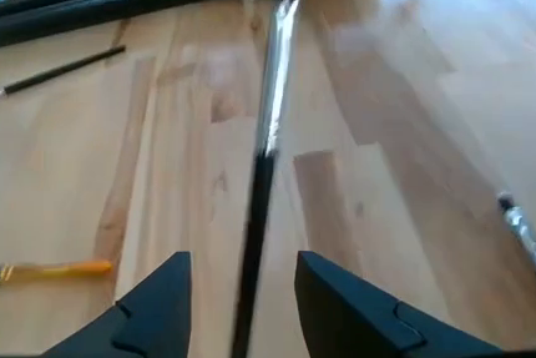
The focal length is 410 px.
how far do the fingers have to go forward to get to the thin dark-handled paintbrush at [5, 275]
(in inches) 2.9 in
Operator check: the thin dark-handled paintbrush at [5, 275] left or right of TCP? left
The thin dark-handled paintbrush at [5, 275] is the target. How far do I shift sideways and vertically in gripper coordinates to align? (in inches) 4.3 in left, 1.9 in down
